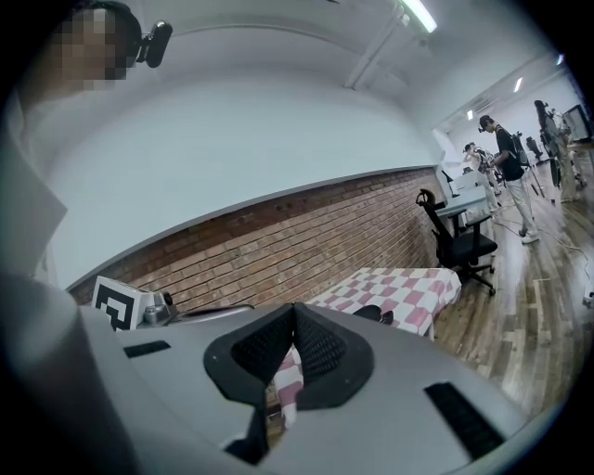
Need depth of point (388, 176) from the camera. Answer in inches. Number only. 52.2
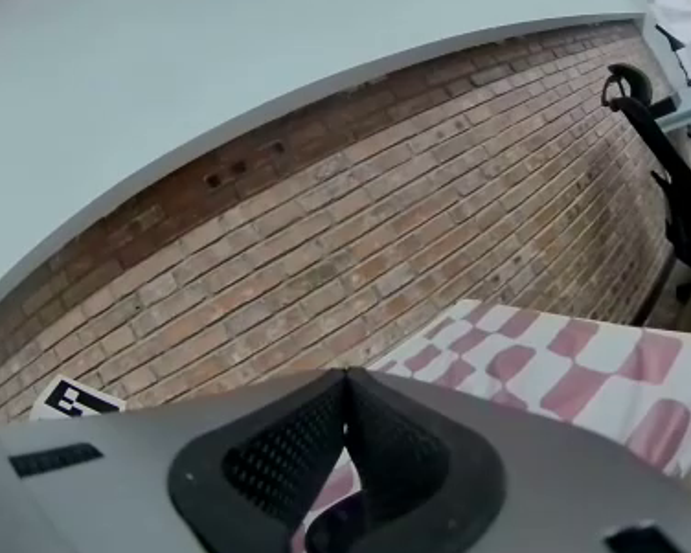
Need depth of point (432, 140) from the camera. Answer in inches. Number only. 29.0
